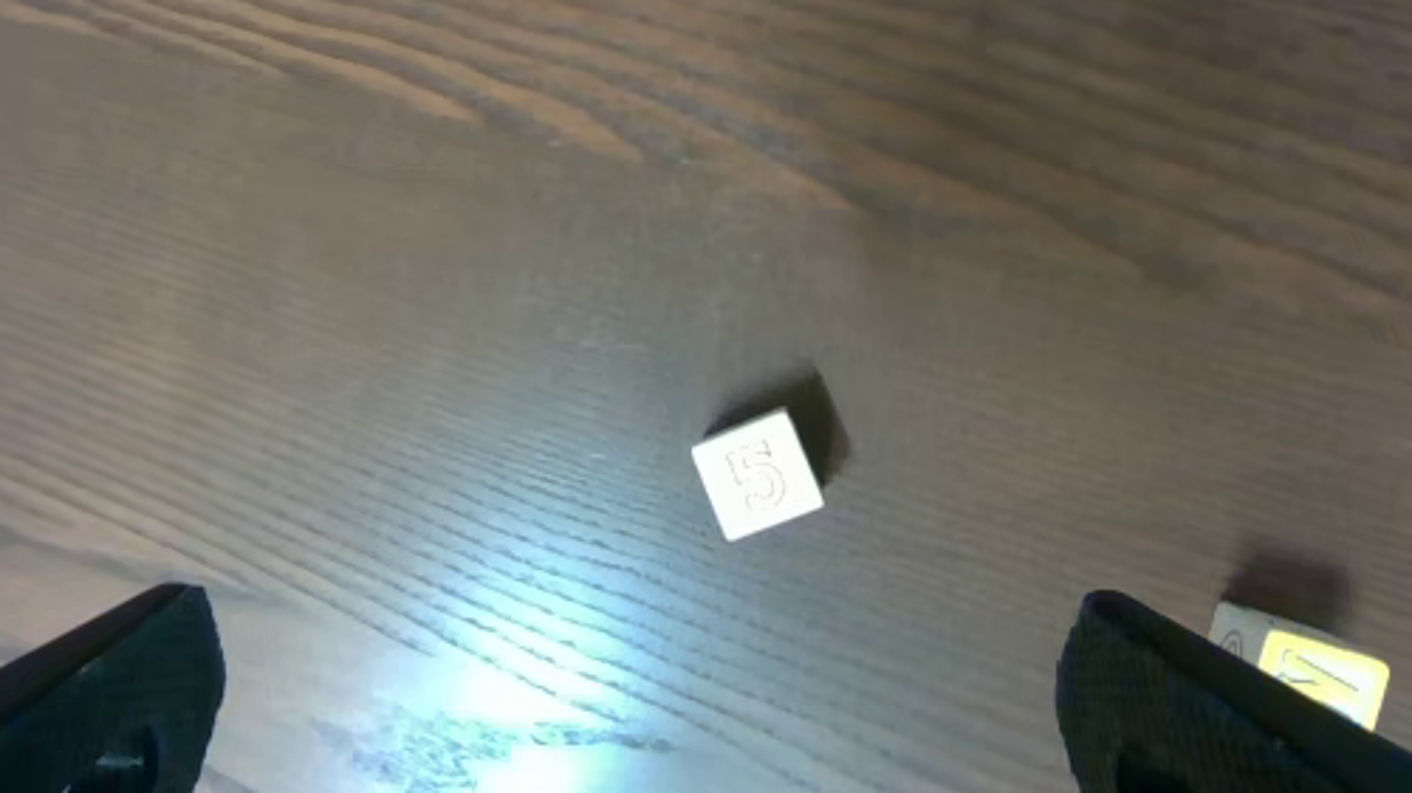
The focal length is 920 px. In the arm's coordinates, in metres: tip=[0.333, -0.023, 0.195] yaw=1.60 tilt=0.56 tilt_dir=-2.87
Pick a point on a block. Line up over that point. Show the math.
Block: pixel (758, 481)
Spot straight below the gripper: (718, 476)
Error right in the picture ~ 0.012 m
Error up in the picture ~ -0.001 m
Picture right, in the arm's axes = (cos(yaw), sin(yaw)) = (cos(1.60), sin(1.60)) = (-0.029, 1.000)
Picture up, in the arm's axes = (-sin(yaw), cos(yaw)) = (-1.000, -0.029)
Move = error right * picture right + error up * picture up = 0.012 * (-0.029, 1.000) + (-0.001) * (-1.000, -0.029) = (0.001, 0.012) m
New position = tip + move = (0.333, -0.023) + (0.001, 0.012) = (0.334, -0.011) m
Length of the move = sqrt(0.001**2 + 0.012**2) = 0.012 m
Lined up before moving (within 0.02 m)? 0.012 < 0.02, so yes
